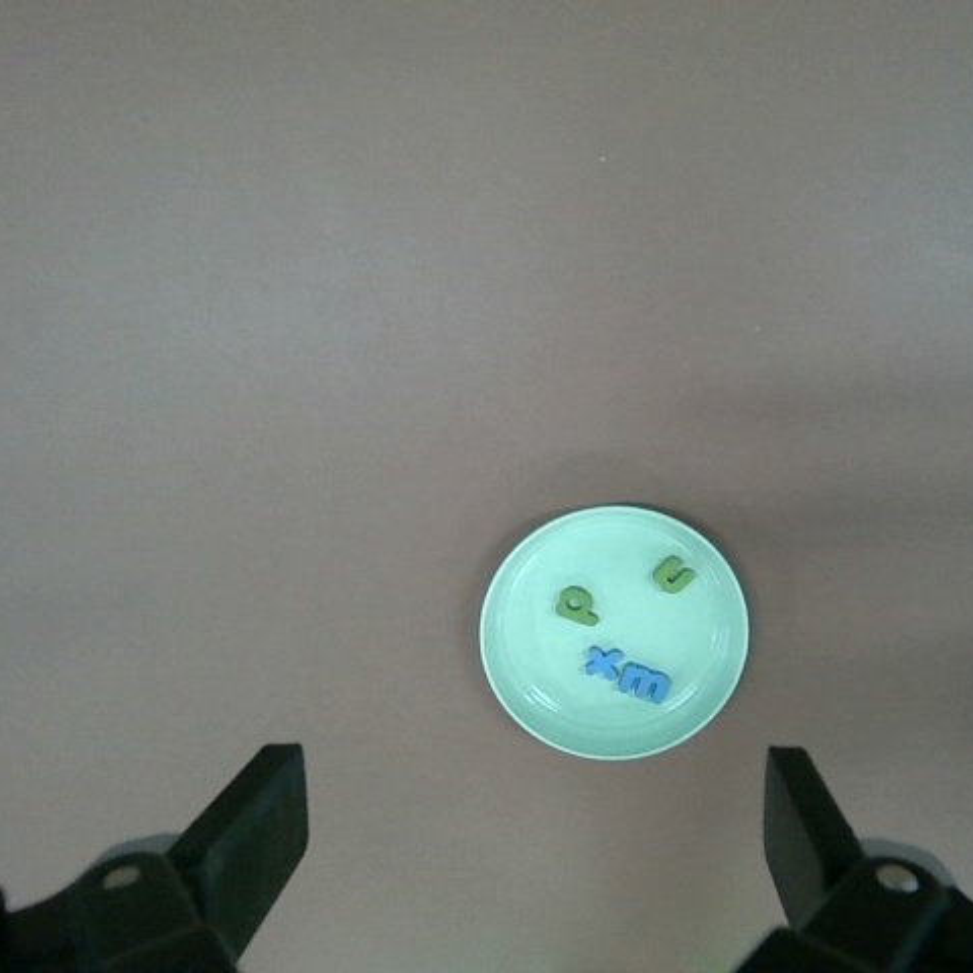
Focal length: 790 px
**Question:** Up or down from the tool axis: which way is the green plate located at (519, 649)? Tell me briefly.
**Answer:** You'd move down.

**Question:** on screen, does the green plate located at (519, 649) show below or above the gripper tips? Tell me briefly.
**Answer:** In the image, the green plate located at (519, 649) is above the gripper tips.

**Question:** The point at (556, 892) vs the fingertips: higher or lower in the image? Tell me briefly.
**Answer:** In the image, the point at (556, 892) appears lower than the fingertips.

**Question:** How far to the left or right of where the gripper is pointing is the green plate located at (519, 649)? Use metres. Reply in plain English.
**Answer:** Roughly 0.040 m to the left for the green plate located at (519, 649).

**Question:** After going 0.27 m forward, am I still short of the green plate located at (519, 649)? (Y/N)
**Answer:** Y

